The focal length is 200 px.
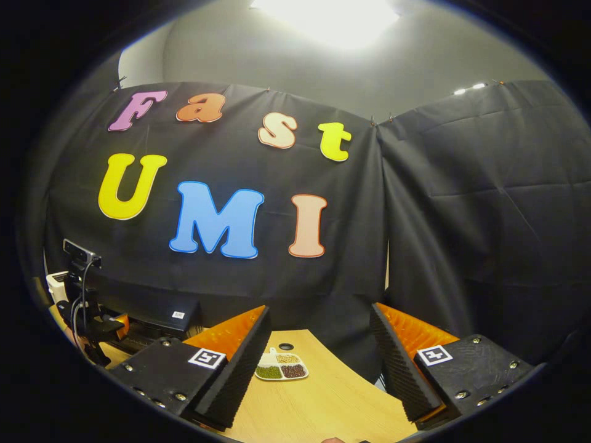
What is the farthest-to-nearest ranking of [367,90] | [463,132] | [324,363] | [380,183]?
[367,90], [380,183], [463,132], [324,363]

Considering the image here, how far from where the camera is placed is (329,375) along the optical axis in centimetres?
37.6

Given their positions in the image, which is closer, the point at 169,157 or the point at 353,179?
the point at 169,157

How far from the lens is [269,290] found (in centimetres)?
70.5

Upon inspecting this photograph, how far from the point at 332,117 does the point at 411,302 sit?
3.775ft

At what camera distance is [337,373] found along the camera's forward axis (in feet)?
1.265

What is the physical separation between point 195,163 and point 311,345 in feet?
2.911

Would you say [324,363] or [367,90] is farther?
[367,90]

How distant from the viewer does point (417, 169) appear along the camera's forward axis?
0.744 meters

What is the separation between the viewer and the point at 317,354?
1.643 feet

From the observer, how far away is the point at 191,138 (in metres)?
0.708

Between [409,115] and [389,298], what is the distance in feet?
3.768

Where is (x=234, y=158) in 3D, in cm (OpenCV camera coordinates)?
(-25.6, -29.4, 75.7)

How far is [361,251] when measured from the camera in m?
0.833

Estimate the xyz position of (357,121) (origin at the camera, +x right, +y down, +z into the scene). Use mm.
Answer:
(368, -716, 1051)

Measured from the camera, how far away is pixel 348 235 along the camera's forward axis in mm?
854

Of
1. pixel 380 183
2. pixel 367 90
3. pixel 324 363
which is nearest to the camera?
pixel 324 363

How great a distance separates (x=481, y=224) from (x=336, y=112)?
1027 mm

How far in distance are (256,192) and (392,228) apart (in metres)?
0.618

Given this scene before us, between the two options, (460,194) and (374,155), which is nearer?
(460,194)

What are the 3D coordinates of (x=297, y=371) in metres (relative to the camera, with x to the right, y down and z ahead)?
(-0.012, 0.458, 0.390)

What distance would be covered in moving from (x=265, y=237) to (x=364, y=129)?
943 mm

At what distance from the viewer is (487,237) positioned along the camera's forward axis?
16.23 inches
